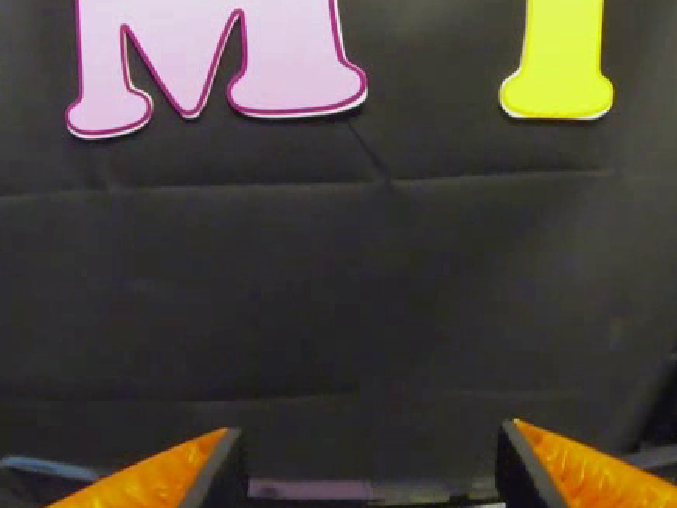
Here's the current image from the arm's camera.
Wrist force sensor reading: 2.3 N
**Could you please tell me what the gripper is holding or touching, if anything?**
The gripper does not appear to be holding anything.

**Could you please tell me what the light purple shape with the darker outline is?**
A cut-out letter M

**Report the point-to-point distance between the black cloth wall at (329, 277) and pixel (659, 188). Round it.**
44 centimeters

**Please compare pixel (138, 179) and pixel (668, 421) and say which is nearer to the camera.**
pixel (138, 179)

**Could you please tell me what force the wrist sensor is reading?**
2.3 N

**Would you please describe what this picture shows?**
Two orange gripper fingers are at the bottom edge in front of a creased black surface, with the lower parts of a light purple letter and a yellow letter-like cut-out at the top.

